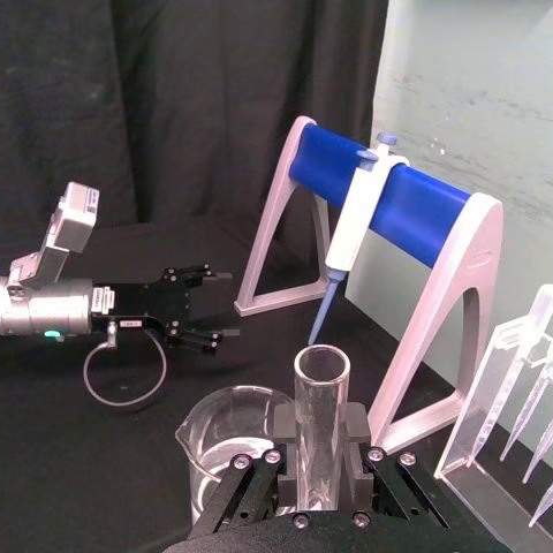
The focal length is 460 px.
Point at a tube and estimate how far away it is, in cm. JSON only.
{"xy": [323, 365], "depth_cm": 14.4}
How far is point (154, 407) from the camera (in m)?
0.499
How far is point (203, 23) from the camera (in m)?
0.758
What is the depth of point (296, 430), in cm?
14.4
